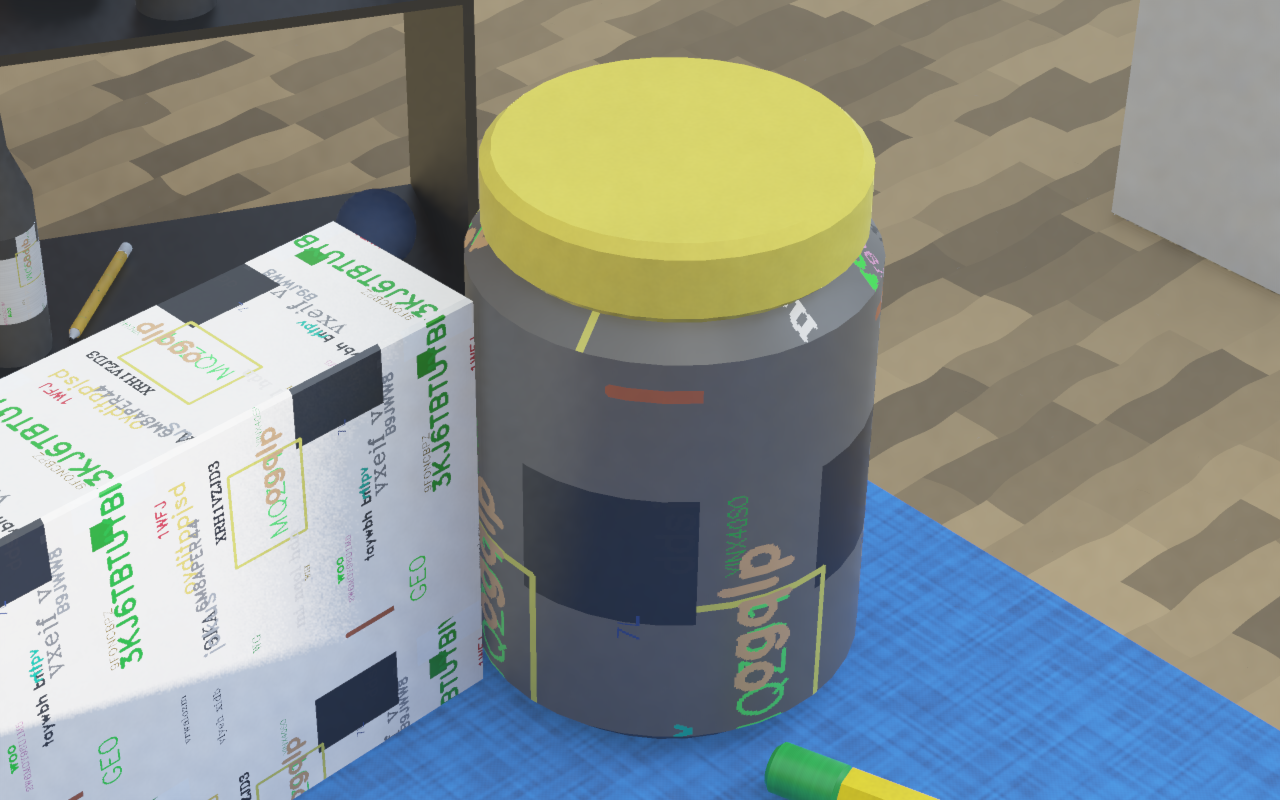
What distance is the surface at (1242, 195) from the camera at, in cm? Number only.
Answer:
217
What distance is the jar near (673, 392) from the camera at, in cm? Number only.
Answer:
43
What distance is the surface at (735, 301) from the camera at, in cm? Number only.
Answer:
42
